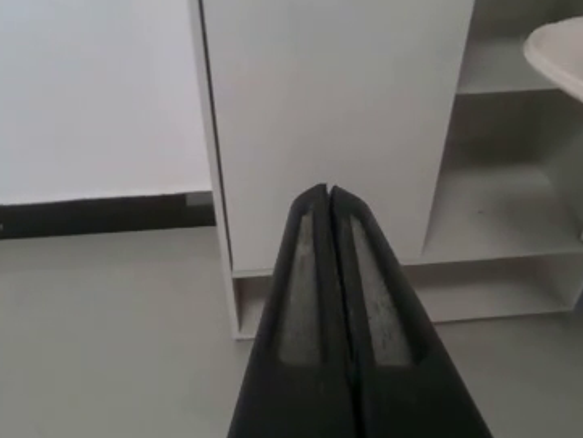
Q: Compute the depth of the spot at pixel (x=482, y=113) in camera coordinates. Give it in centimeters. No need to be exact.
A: Depth: 79 cm.
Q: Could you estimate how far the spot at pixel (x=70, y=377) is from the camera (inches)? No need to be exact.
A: 26 in.
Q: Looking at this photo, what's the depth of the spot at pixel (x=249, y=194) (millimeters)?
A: 544 mm.
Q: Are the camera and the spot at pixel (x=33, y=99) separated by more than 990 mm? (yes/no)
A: No.
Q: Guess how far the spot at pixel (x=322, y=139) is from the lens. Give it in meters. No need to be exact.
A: Approximately 0.52 m.
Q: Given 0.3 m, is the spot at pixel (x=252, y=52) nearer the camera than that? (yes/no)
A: No.
